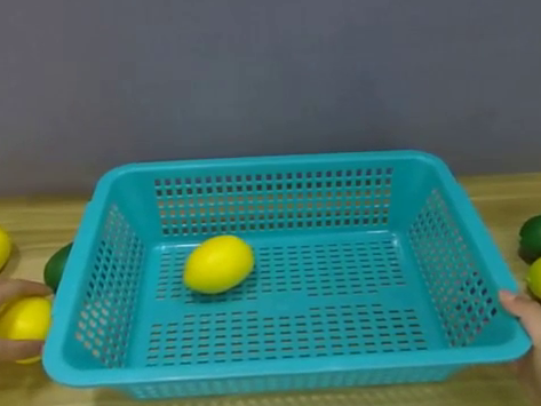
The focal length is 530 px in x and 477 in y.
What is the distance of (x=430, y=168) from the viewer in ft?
1.755

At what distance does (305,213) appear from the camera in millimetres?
582

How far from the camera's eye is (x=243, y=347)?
1.622 ft

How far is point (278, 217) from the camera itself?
58.5 cm

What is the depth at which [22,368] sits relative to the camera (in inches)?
18.74

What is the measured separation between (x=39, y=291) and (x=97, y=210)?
9.1 centimetres

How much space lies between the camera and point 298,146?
6.768 ft

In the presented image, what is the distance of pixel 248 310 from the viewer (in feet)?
1.727

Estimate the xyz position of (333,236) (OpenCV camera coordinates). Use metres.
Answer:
(0.070, 0.041, 0.599)

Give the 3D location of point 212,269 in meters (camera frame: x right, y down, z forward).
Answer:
(-0.055, 0.070, 0.513)

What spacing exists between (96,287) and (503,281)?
332mm

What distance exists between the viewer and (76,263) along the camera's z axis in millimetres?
446

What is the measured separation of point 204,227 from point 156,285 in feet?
0.284

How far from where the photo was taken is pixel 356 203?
0.579 metres

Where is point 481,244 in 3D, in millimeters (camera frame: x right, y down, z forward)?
(179, 39, 454)
